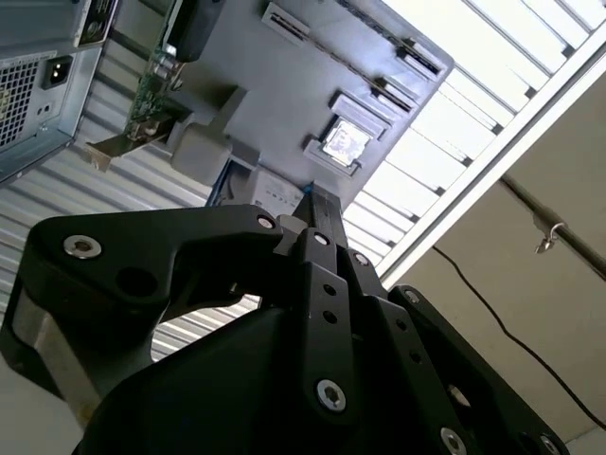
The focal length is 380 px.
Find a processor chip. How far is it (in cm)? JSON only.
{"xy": [346, 141], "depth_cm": 34.3}
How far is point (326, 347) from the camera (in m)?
0.073
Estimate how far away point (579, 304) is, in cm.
159.7
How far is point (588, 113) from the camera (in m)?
1.133
